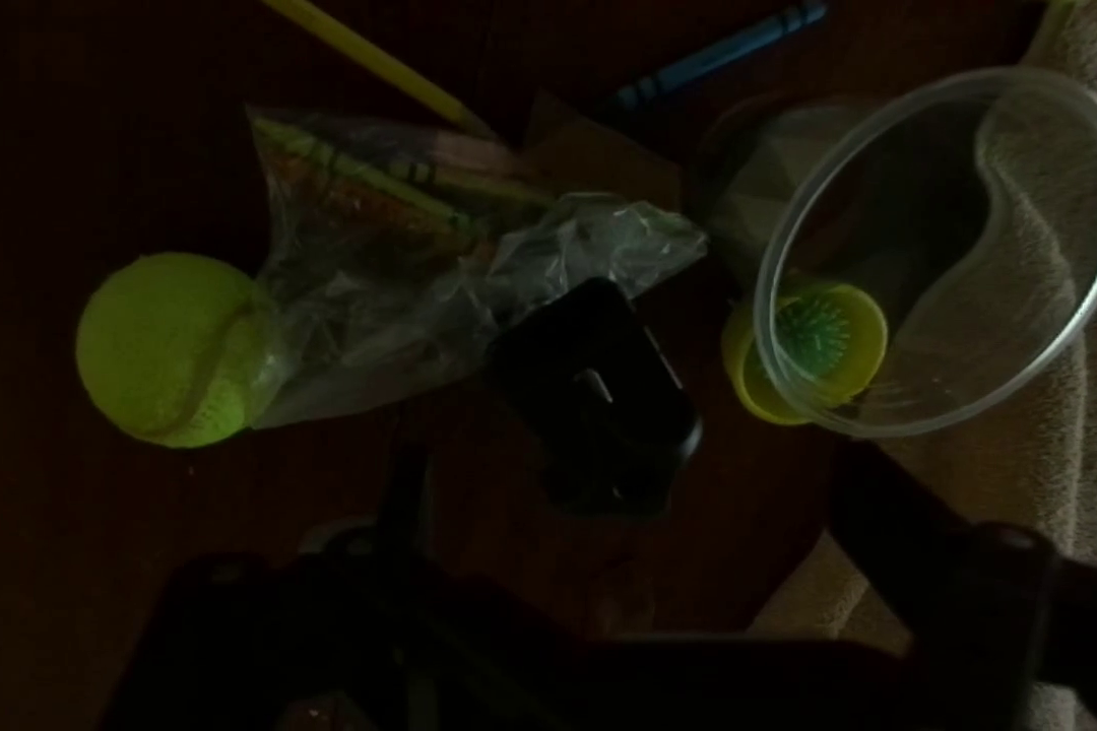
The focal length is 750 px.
[INFO] the tennis ball at [176, 349] - width (centimeters): 5.9
[INFO] camera depth of the yellow cup at [745, 386] (centimeters): 28.3
[INFO] depth of the tennis ball at [176, 349] (centimeters): 22.2
[INFO] the black clamp at [597, 396] z distance from camera (centimeters): 20.4
